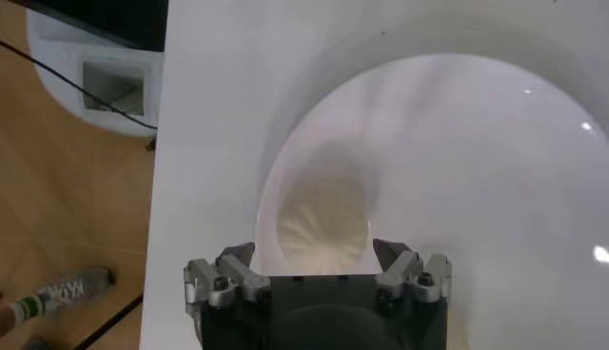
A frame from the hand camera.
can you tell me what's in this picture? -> a gripper hovers over a pale, round bun-like item on a plate, with a white table and a brown floor around it.
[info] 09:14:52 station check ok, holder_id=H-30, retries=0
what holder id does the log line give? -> the holder id is H-30.
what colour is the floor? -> the floor is an orangey brown.
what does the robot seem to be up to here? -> picking up or placing food
What's the camera's distance to the bun at column 324, row 223? A rough figure will do. Spell it out. -> two hundred fifty-four millimetres
Distance, the bun at column 324, row 223 to point column 537, row 100? A rough figure will do. Spell it out. -> two hundred five millimetres
